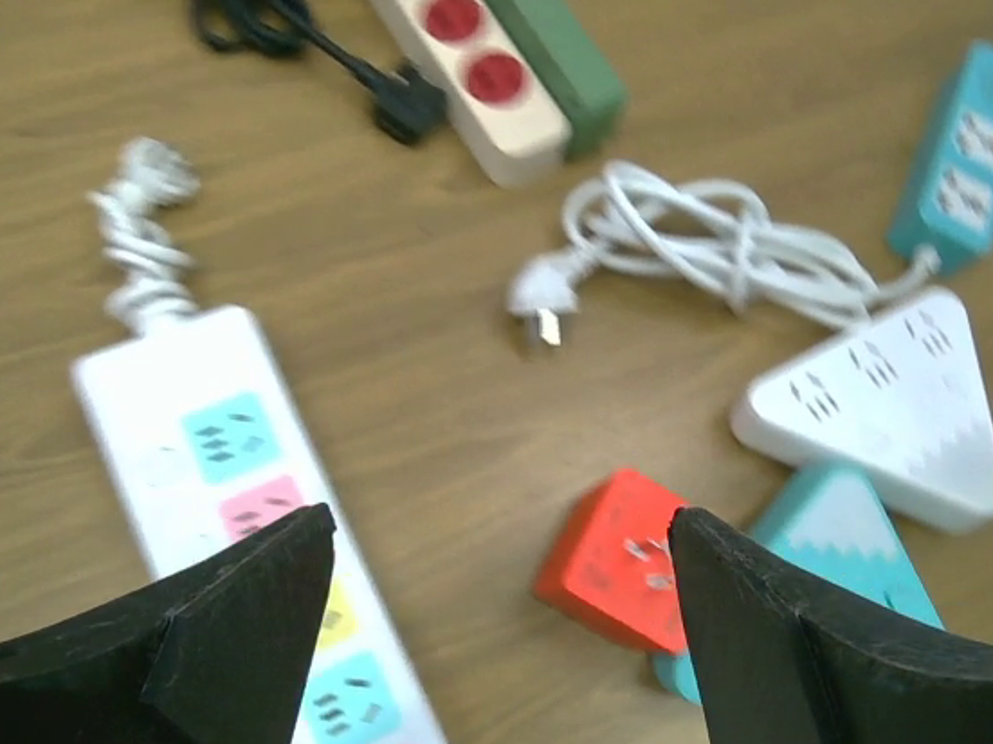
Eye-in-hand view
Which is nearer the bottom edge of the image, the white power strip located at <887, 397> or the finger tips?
The finger tips are closer to the bottom edge than the white power strip located at <887, 397>.

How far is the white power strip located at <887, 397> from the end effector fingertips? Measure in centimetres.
Close to 28.7 centimetres.

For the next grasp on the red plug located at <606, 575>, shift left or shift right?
I'd say right.

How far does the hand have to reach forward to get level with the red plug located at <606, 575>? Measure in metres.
The red plug located at <606, 575> is 0.057 metres ahead.

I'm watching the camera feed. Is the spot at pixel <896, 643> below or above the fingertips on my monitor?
In the frame, the spot at pixel <896, 643> is below the fingertips.

